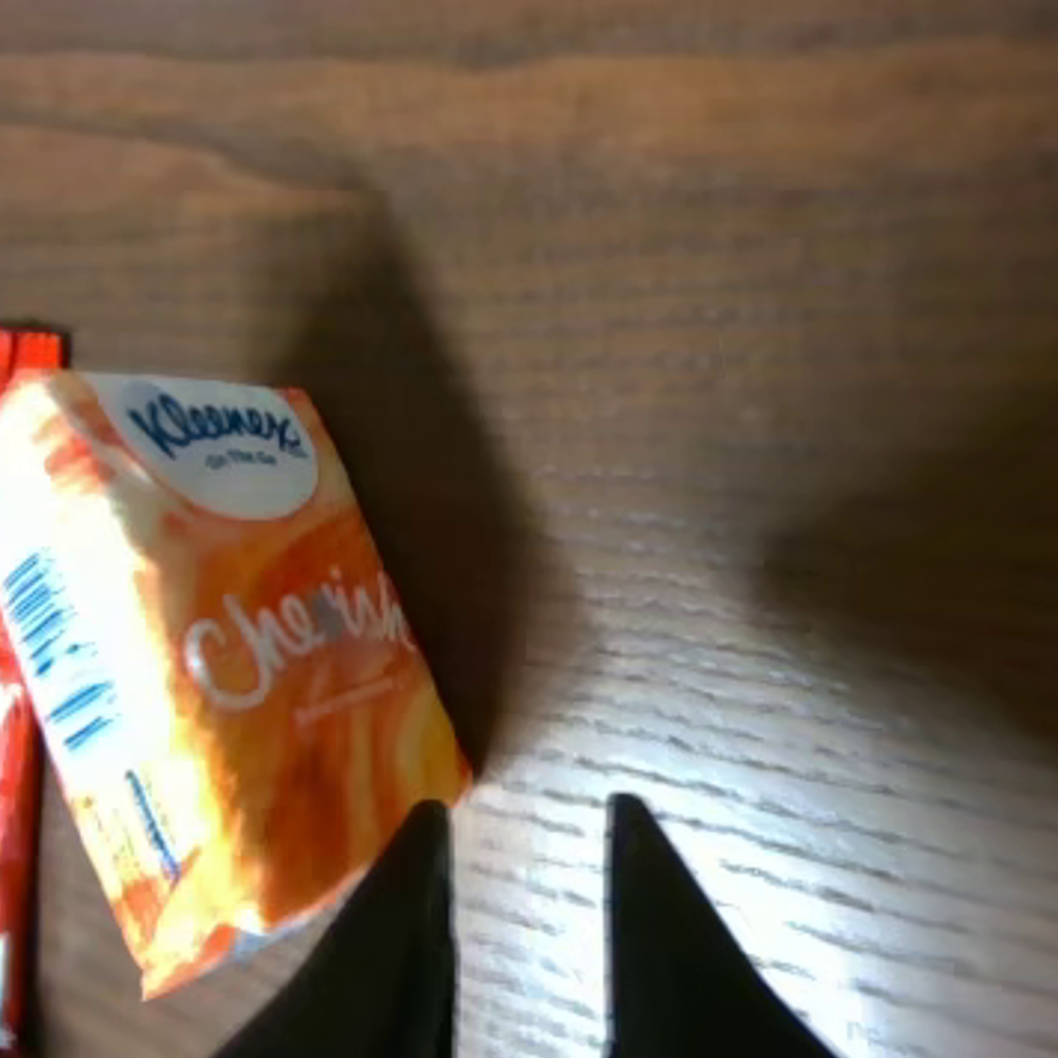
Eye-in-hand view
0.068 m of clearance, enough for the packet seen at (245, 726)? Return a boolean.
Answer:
True
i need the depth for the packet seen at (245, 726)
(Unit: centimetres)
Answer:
About 11.4 cm.
